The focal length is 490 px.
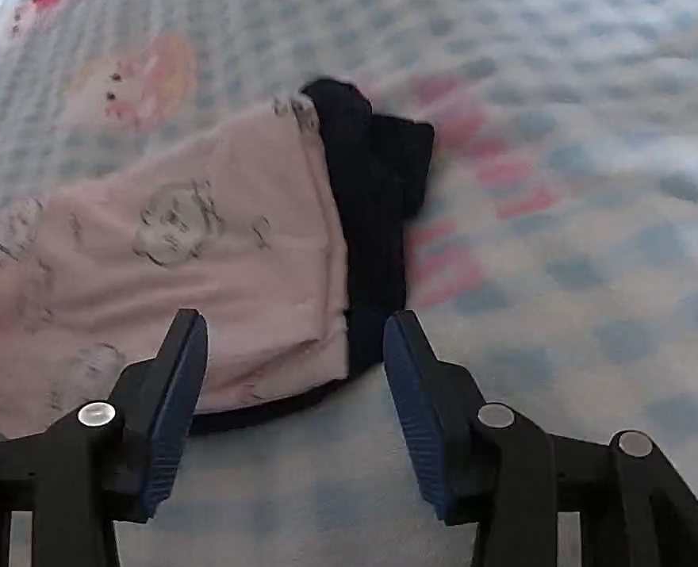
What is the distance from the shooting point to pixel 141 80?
1.170 feet

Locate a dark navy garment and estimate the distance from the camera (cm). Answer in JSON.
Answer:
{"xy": [376, 205], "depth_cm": 18.3}

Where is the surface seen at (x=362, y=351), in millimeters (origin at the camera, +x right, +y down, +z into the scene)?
(5, 23, 160)

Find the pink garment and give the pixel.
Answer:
[174,269]

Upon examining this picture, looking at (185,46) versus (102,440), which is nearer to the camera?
(102,440)

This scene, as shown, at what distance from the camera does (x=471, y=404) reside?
0.282 ft

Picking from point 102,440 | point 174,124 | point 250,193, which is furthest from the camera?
point 174,124

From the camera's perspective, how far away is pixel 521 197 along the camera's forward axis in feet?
0.529

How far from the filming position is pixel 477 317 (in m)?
0.140

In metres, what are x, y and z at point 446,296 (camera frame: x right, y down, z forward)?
(0.030, 0.004, 0.150)

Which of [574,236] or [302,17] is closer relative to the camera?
[574,236]

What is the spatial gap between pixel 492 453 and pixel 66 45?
0.561 meters

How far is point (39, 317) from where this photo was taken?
187 mm

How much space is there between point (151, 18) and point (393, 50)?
0.297 meters

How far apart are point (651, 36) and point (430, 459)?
0.233 metres

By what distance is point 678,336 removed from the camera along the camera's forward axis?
112mm

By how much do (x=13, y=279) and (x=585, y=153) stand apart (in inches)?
9.95

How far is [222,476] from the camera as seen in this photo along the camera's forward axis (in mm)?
159

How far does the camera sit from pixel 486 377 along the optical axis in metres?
0.128
